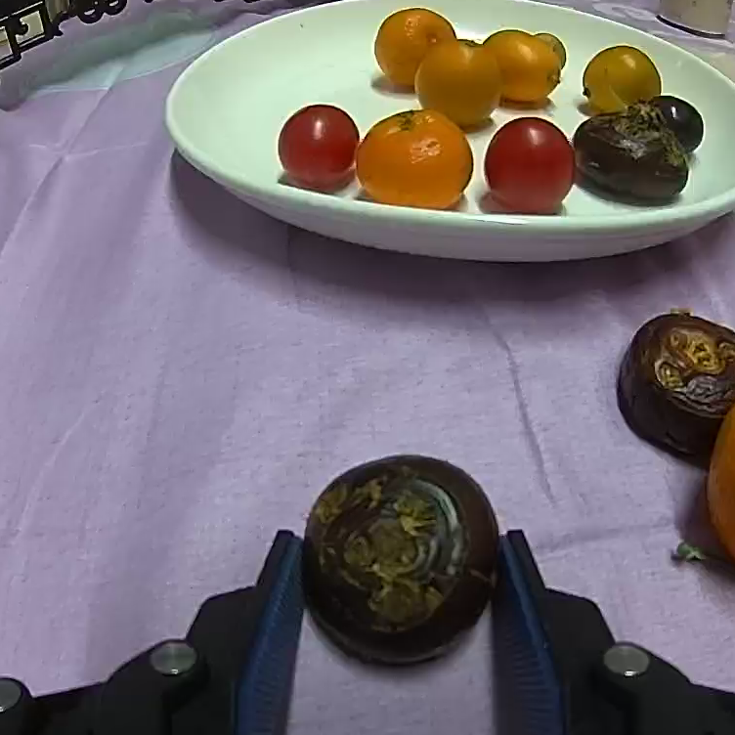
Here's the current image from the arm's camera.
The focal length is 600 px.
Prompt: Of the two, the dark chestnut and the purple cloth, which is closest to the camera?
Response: dark chestnut

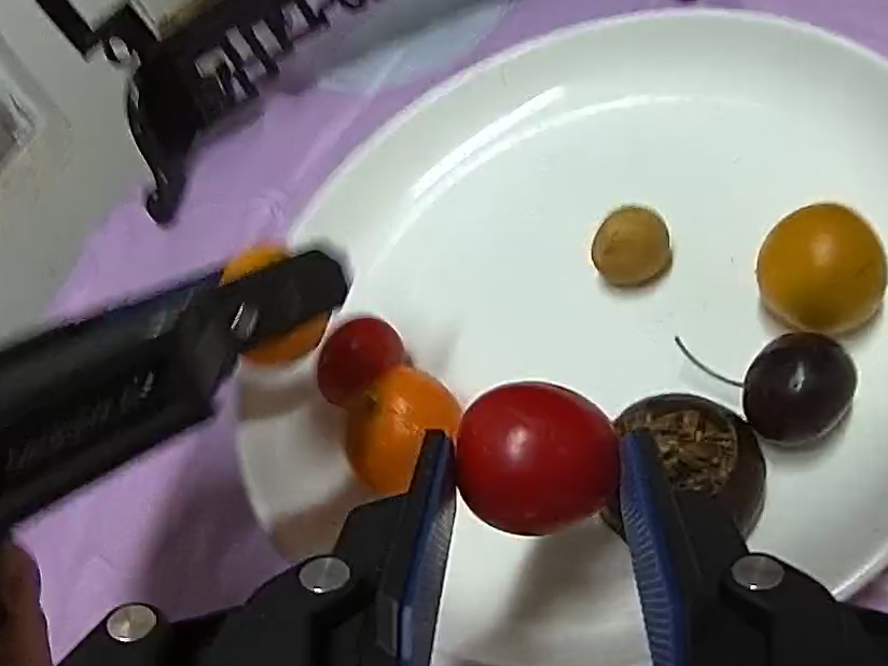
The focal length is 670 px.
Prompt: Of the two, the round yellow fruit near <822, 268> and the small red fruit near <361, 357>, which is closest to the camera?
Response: round yellow fruit

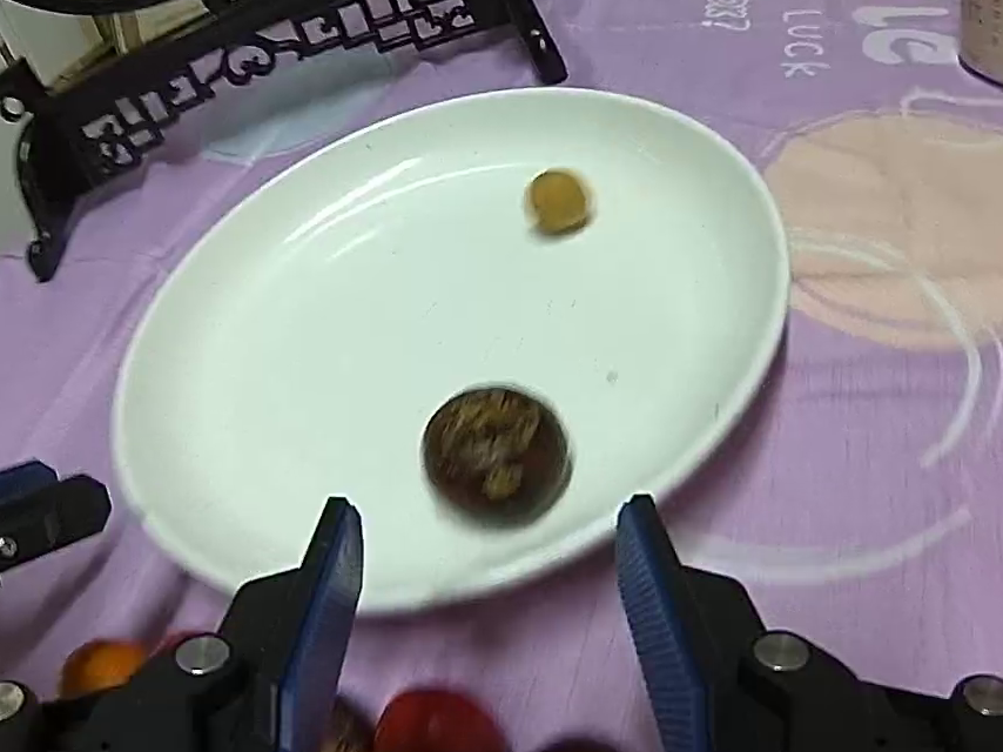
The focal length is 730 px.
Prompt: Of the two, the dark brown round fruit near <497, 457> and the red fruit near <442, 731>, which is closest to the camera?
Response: red fruit

